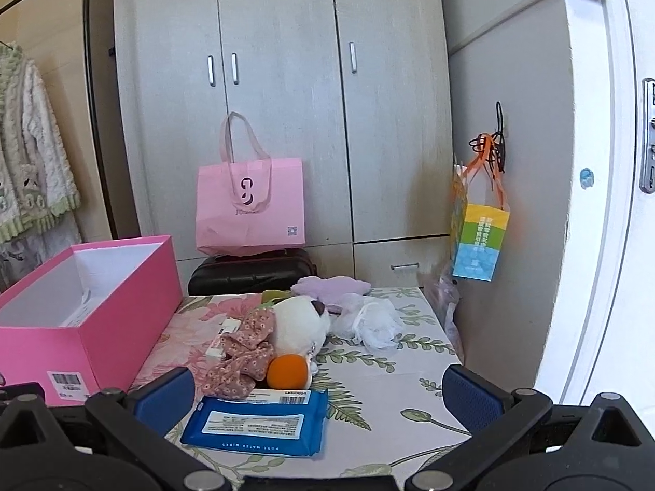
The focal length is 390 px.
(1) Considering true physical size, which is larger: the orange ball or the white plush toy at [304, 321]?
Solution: white plush toy
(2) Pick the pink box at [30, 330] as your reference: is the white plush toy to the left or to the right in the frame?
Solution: right
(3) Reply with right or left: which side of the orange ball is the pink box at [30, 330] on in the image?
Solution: left
